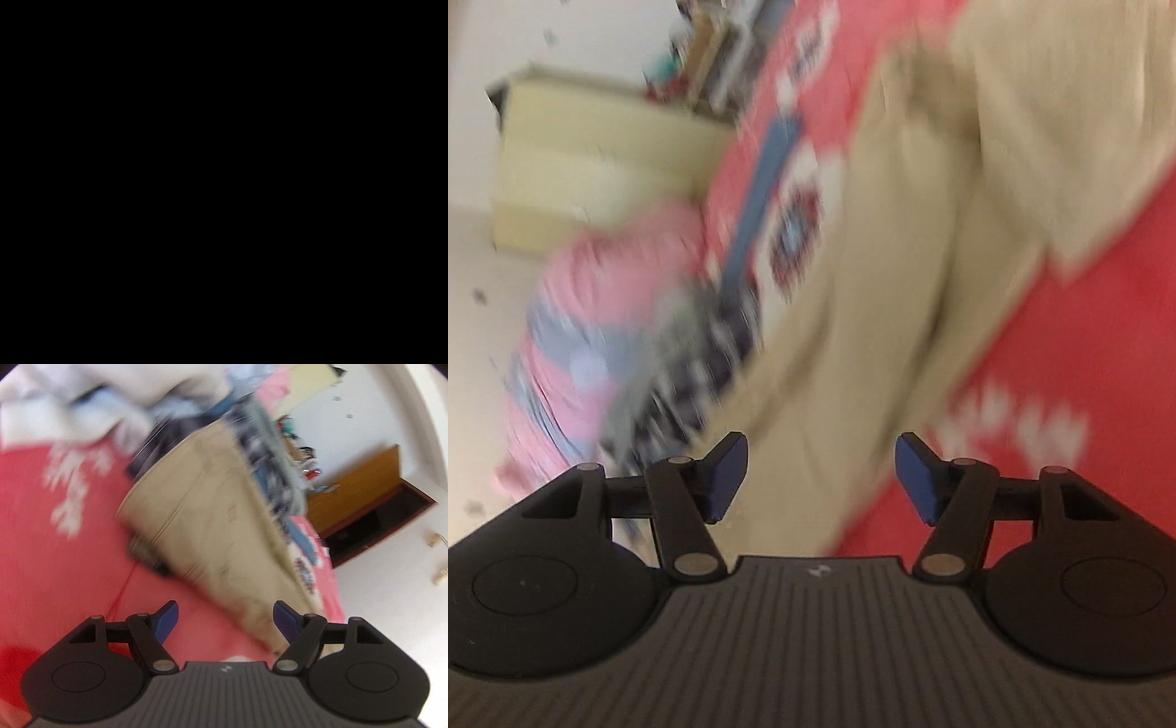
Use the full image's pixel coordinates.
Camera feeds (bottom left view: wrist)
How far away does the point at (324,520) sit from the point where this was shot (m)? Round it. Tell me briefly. About 2.6 meters.
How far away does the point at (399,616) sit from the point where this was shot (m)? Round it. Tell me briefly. About 1.3 meters.
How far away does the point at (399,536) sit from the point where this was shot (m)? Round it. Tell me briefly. About 1.7 meters.
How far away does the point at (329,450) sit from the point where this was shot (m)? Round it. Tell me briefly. About 2.2 meters.
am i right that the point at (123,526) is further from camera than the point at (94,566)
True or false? True
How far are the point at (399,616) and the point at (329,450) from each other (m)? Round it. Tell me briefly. About 2.1 meters, straight-line.
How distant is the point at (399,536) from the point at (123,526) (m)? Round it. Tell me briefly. About 2.5 meters apart.
